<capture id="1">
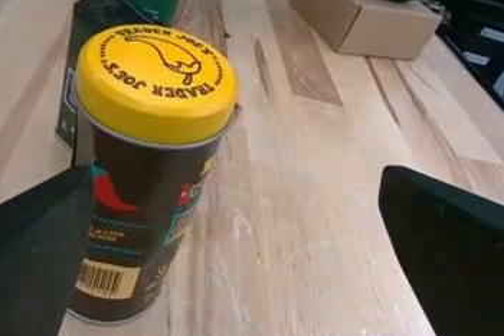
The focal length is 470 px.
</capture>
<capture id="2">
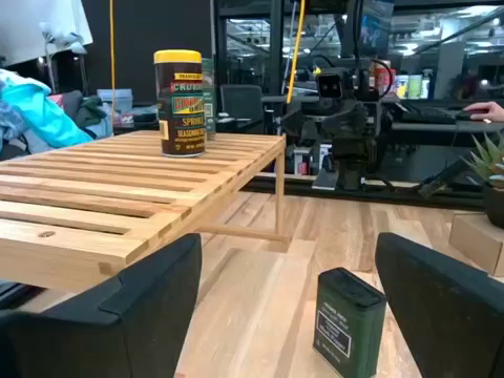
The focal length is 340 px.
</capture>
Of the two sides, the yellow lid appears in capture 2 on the left.
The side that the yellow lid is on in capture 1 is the left.
